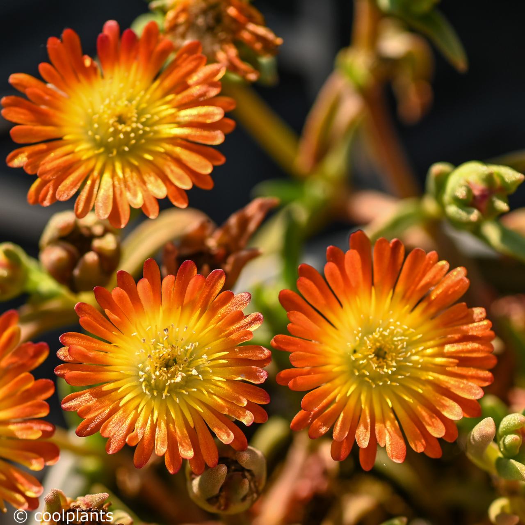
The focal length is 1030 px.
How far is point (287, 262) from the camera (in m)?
0.213
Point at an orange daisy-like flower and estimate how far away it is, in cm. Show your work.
Position in the image: (385, 349)
Endpoints: (352, 236), (429, 456)
Apparent size = sqrt((429 - 352)^2 + (456 - 236)^2) = 233 px
Actual size ≈ 3.7 cm
Distance from the camera = focal length * actual size / apparent size = 1030 * 3.7 / 233 = 16.4 cm
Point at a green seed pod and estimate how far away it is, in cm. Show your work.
Position in the image: (80, 250)
Endpoints: (44, 231), (114, 269)
Apparent size = sqrt((114 - 44)^2 + (269 - 231)^2) = 80 px
Actual size ≈ 1.4 cm
Distance from the camera = focal length * actual size / apparent size = 1030 * 1.4 / 80 = 18.0 cm
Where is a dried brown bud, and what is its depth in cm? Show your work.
Position in the image: (220, 243)
Endpoints: (164, 272), (277, 201)
Apparent size = sqrt((277 - 164)^2 + (272 - 201)^2) = 133 px
Actual size ≈ 2.4 cm
Distance from the camera = focal length * actual size / apparent size = 1030 * 2.4 / 133 = 18.6 cm
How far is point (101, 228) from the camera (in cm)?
18.1
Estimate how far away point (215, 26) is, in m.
0.182
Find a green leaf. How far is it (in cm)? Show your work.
Position in the image: (293, 244)
Endpoints: (289, 287), (296, 205)
Apparent size = sqrt((296 - 289)^2 + (287 - 205)^2) = 82 px
Actual size ≈ 1.7 cm
Distance from the camera = focal length * actual size / apparent size = 1030 * 1.7 / 82 = 21.4 cm
